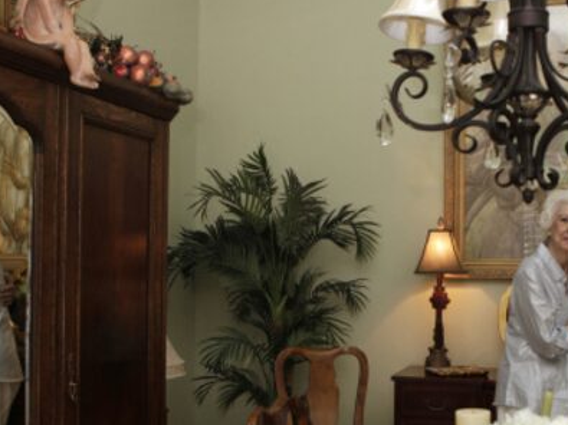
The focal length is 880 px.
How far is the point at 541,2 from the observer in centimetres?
234

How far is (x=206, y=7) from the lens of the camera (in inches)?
208

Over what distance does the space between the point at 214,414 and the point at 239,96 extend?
5.96ft

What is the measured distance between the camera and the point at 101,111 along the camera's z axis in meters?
3.25

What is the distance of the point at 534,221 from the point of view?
14.8 feet

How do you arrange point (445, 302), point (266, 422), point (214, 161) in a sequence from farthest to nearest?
1. point (214, 161)
2. point (445, 302)
3. point (266, 422)

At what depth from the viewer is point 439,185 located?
15.5ft

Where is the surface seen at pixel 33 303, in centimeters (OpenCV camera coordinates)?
(-78, 29, 289)

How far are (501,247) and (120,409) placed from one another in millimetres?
2202

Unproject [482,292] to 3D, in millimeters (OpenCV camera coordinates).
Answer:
(1052, 423, 4594)

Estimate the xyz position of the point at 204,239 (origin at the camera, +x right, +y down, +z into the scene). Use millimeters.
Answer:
(-404, 141, 4687)

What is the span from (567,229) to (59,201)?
1.84 m

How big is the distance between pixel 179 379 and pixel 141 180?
176cm

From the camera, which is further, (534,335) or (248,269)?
(248,269)

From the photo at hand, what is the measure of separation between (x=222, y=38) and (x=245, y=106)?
17.0 inches

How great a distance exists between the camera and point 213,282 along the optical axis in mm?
5112

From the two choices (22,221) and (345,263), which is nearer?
(22,221)

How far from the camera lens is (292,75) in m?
5.07

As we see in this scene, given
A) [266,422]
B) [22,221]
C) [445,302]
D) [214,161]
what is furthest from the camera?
[214,161]

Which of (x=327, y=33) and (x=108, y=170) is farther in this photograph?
(x=327, y=33)

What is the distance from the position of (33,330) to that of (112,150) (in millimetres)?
761

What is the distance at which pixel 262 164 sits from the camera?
473 cm

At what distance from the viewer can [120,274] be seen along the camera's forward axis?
131 inches
